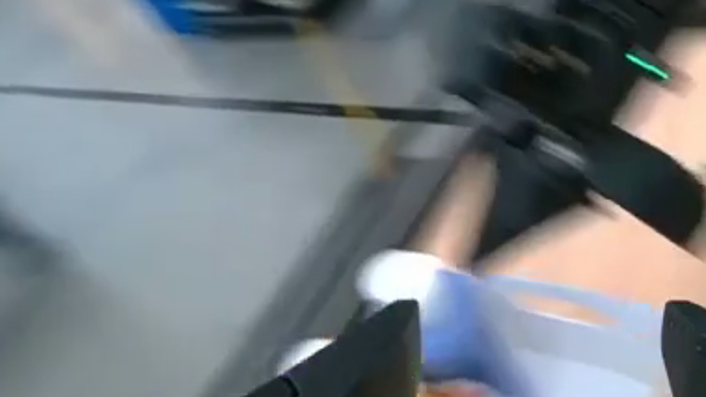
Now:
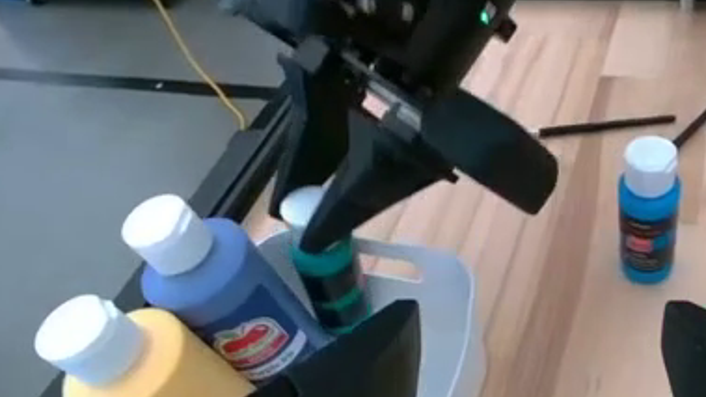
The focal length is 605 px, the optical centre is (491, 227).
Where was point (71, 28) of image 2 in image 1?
[236, 58]
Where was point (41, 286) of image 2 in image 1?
[209, 290]
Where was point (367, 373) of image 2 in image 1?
on the gripper
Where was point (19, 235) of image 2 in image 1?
[192, 244]
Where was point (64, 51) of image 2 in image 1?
[230, 78]
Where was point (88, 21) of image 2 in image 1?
[250, 51]
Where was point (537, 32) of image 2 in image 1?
[704, 64]
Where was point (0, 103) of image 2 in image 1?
[179, 126]
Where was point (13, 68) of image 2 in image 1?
[190, 95]
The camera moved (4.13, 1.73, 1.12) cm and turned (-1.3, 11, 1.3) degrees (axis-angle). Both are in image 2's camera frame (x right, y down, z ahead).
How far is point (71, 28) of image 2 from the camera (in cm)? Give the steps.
Match in image 1: (236, 58)
Lens distortion: small
With the camera's turn undone = (236, 58) rotated by (1.3, -11, -1.3) degrees = (78, 31)
Shift in x = 78 − 71 = 7 px, too small to triangulate
Depth ≈ 264.5 cm
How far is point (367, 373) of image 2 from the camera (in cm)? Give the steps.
Match in image 1: it moves with the camera, so can't triangulate
Depth ≈ 7.7 cm
